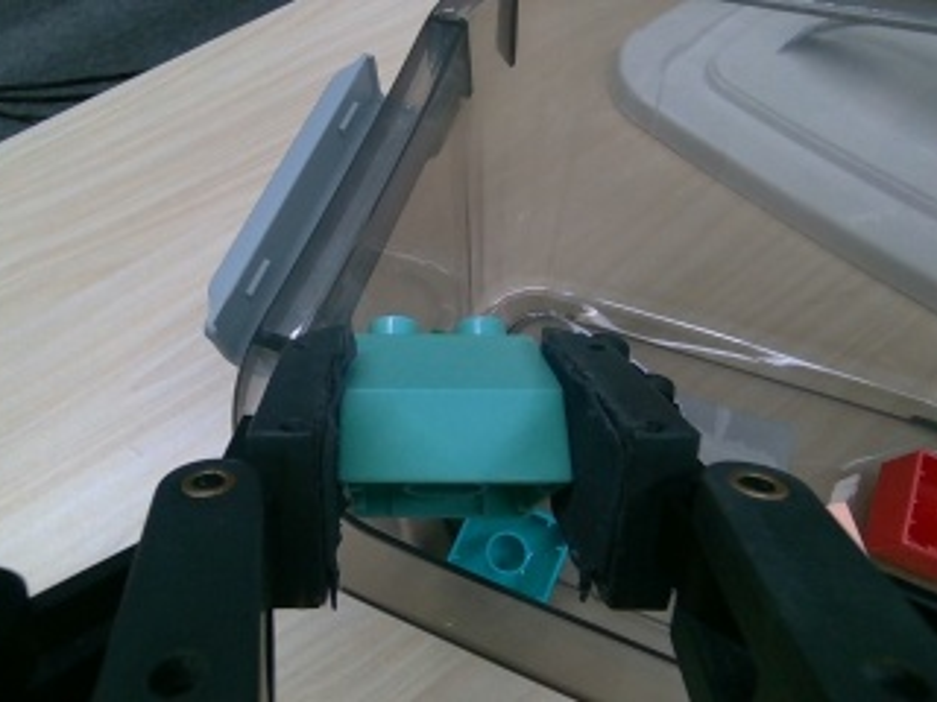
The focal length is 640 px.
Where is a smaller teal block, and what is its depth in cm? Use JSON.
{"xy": [508, 548], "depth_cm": 20.0}
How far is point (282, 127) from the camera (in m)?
0.324
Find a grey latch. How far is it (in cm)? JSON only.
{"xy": [282, 217], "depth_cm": 15.2}
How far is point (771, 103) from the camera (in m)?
0.290
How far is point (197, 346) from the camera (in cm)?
27.1
